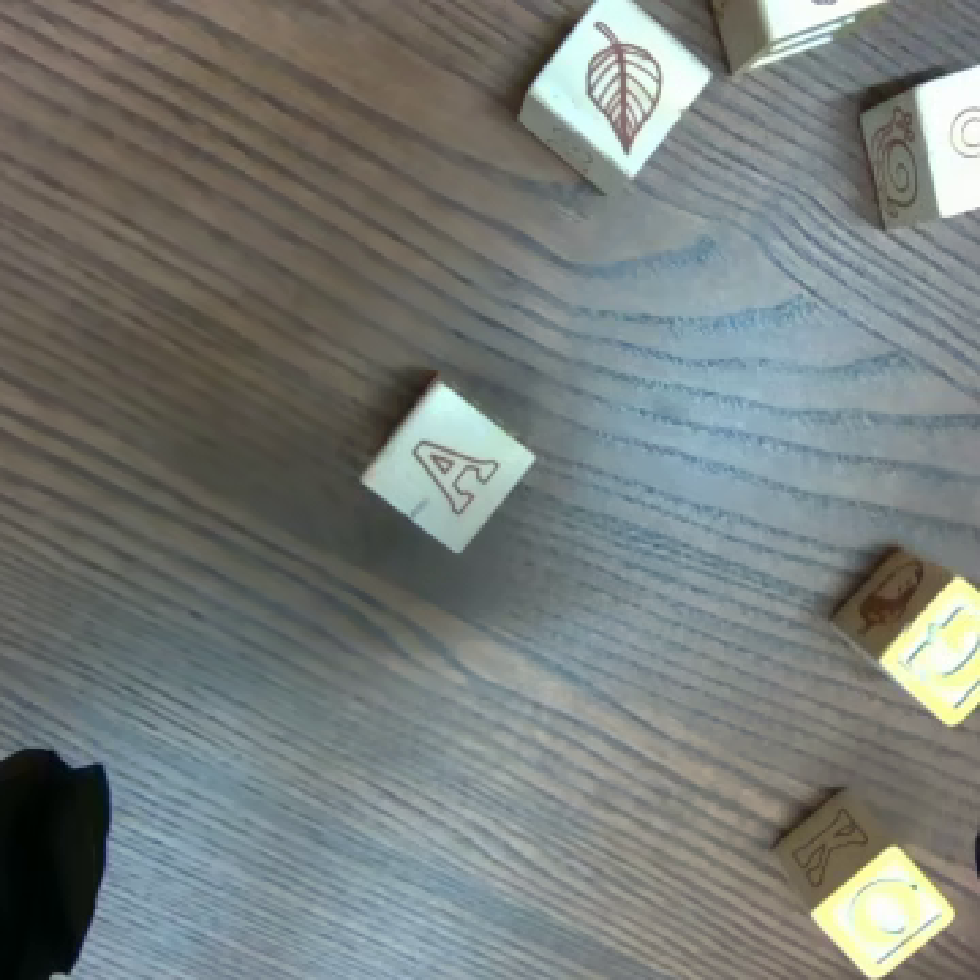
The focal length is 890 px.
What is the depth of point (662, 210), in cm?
22.9
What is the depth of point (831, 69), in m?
0.225
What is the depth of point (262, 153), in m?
0.220
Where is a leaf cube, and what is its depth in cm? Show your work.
Position in the image: (619, 88)
Edges: (559, 50), (667, 134)
Span in pixels = √((667 - 559)² + (134 - 50)²) = 137 px
Physical span ≈ 3.0 cm
Distance from the camera = focal length × physical span / span in pixels = 890 × 3.0 / 137 = 19.5 cm
